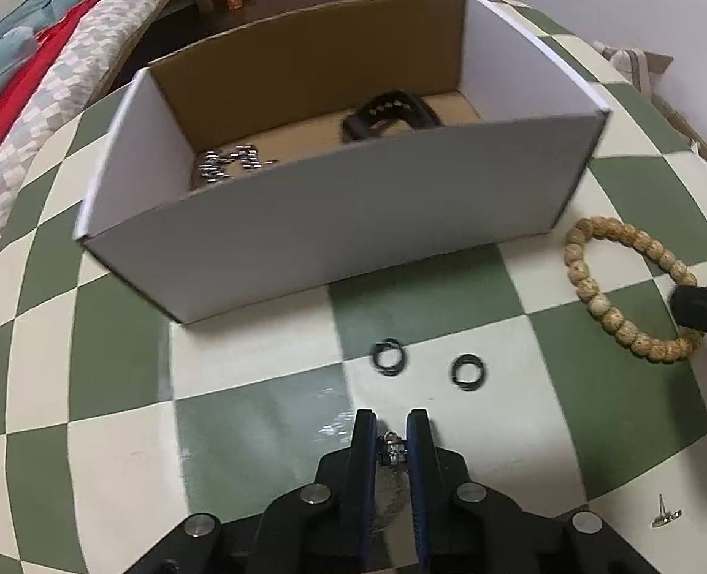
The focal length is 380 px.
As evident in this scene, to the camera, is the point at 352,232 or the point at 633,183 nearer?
the point at 352,232

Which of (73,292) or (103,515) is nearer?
(103,515)

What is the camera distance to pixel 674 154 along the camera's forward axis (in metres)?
0.175

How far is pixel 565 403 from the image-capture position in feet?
0.398

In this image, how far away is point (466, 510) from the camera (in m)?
0.064

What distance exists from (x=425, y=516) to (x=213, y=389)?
0.106 m

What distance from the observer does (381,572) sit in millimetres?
103

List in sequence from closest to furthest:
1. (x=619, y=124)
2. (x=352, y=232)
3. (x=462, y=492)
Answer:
(x=462, y=492) < (x=352, y=232) < (x=619, y=124)

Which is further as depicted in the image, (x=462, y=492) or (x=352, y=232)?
(x=352, y=232)

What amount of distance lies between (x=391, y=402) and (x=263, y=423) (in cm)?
4.9

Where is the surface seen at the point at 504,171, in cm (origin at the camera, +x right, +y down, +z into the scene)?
(5.0, -4.0, 11.5)

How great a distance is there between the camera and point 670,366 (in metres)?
0.119

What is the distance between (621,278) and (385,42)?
17.1 centimetres

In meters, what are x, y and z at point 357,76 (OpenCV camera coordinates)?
(0.000, -0.120, 0.191)

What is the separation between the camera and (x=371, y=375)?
0.451ft

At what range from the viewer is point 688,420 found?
0.106 meters

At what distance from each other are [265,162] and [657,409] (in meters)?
0.226

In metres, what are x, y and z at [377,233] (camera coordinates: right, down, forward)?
(0.008, -0.019, 0.134)

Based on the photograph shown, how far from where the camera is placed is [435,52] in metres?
0.183

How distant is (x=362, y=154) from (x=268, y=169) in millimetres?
26

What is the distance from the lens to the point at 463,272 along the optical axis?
0.152 metres

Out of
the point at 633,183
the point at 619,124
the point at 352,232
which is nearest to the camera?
the point at 352,232

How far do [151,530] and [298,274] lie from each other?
127 mm
